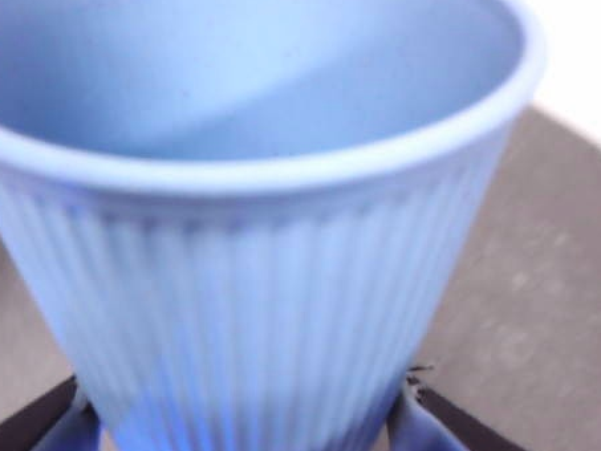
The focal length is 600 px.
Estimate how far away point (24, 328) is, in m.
0.401
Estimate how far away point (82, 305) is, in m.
0.072
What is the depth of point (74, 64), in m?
0.106
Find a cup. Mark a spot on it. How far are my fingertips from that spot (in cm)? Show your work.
Where the fingertips would meet: at (246, 382), depth: about 13.4 cm
Cup: at (228, 153), depth: about 13.3 cm
Ahead = object depth - fingertip depth = 13.3 - 13.4 = -0.1 cm
Right of the fingertips: about -0.4 cm
Down from the fingertips: about -5.1 cm
Total distance = sqrt(ahead^2 + right^2 + down^2) = sqrt((-0.1)^2 + (-0.4)^2 + (-5.1)^2) = 5.1 cm
